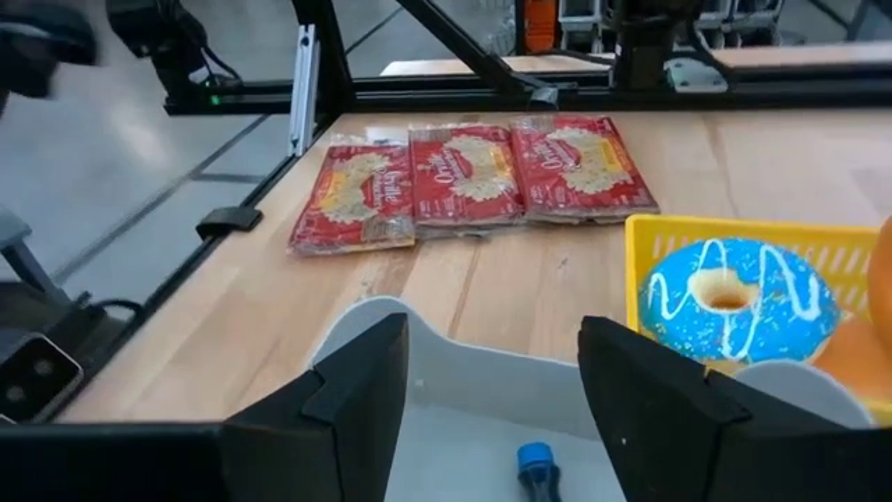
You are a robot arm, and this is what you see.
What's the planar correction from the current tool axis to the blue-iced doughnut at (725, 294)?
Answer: Right by 12.5 cm, down by 4.0 cm.
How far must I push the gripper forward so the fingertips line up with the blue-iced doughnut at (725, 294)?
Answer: Roughly 10.2 cm.
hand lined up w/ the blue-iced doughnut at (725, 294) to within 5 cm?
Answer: no
